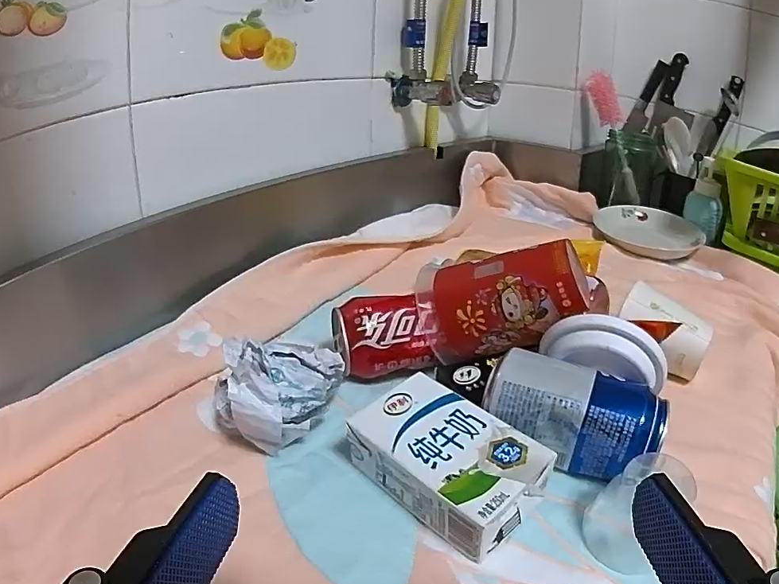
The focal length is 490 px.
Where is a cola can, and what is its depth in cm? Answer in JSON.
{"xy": [383, 335], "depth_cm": 35.3}
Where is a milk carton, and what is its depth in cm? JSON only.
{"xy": [451, 462], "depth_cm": 25.7}
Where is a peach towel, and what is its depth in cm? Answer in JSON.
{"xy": [57, 486], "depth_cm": 25.1}
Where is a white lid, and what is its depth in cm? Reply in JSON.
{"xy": [606, 347], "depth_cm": 30.0}
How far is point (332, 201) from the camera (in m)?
0.556
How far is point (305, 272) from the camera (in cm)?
50.6
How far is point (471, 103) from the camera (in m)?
0.703
